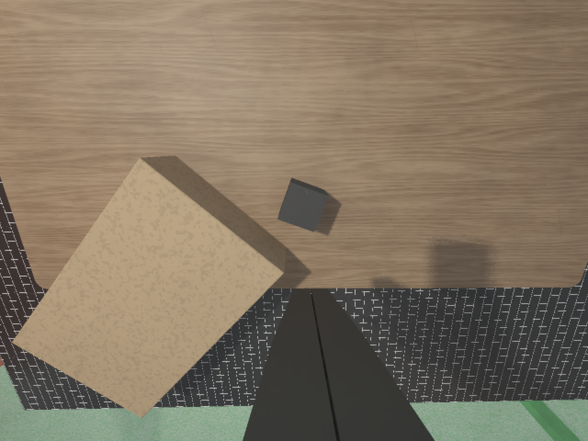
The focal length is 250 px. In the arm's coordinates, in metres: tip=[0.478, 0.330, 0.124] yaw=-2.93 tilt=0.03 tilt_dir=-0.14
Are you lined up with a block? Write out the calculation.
Block: at (302, 205)
Going straight down, the gripper lands at: (303, 222)
Offset right in the picture ≈ -0.001 m
Offset up in the picture ≈ 0.016 m
Picture right, in the arm's axes = (cos(yaw), sin(yaw)) = (cos(-2.93), sin(-2.93)) = (-0.978, -0.210)
Picture up, in the arm's axes = (-sin(yaw), cos(yaw)) = (0.210, -0.978)
Move = offset right × picture right + offset up × picture up = -0.001 × (-0.978, -0.210) + 0.016 × (0.210, -0.978) = (0.004, -0.015) m
Target = tip + move = (0.478, 0.330) + (0.004, -0.015) = (0.482, 0.315) m
Distance to move = √(0.004² + (-0.015)²) = 0.016 m
Lined up (within 0.02 m)? 0.016 < 0.02, so yes
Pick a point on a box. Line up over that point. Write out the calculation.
Box: at (152, 286)
Going straight down, the gripper lands at: (303, 222)
Offset right in the picture ≈ -0.128 m
Offset up in the picture ≈ -0.050 m
Picture right, in the arm's axes = (cos(yaw), sin(yaw)) = (cos(-2.93), sin(-2.93)) = (-0.978, -0.210)
Picture up, in the arm's axes = (-sin(yaw), cos(yaw)) = (0.210, -0.978)
Move = offset right × picture right + offset up × picture up = -0.128 × (-0.978, -0.210) + (-0.050) × (0.210, -0.978) = (0.115, 0.076) m
Target = tip + move = (0.478, 0.330) + (0.115, 0.076) = (0.593, 0.406) m
Distance to move = √(0.115² + 0.076²) = 0.138 m
Lined up before moving (within 0.02 m)? 0.138 ≥ 0.02, so no
